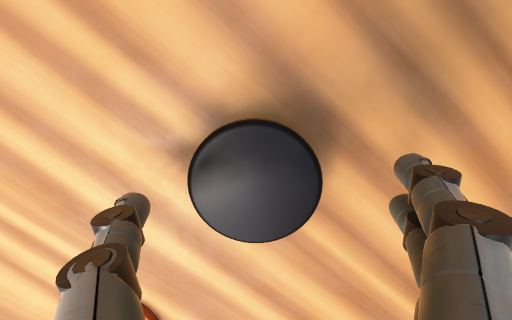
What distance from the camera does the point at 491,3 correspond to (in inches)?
5.20

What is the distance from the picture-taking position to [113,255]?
0.077 metres

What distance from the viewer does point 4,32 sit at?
0.476ft

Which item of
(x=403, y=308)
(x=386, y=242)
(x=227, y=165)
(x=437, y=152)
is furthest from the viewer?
(x=403, y=308)

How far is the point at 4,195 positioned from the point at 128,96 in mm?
140

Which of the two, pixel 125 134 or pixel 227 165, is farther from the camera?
pixel 125 134

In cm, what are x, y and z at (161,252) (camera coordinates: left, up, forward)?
(8.3, -8.1, 20.0)

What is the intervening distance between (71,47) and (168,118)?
73 millimetres

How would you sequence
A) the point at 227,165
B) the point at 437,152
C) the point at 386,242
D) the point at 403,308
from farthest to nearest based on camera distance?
1. the point at 403,308
2. the point at 386,242
3. the point at 437,152
4. the point at 227,165

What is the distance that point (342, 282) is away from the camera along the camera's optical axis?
0.205 metres

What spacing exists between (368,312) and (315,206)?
15.4 cm

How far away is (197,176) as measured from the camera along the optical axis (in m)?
0.137

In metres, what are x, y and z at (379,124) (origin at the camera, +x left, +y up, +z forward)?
(-0.085, 0.024, 0.157)

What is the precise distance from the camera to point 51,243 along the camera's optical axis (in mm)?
200

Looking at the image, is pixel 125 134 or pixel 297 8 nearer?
pixel 297 8

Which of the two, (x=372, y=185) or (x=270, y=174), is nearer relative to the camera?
(x=270, y=174)

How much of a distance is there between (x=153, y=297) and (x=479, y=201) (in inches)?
11.38

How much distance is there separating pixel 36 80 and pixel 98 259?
0.152 m

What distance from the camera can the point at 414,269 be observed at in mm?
86

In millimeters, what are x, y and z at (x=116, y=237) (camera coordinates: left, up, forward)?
(54, -30, 88)

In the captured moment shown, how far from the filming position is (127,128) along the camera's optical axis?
0.163 m

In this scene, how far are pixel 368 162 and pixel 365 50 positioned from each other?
0.075 m

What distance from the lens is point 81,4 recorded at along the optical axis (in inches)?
5.46
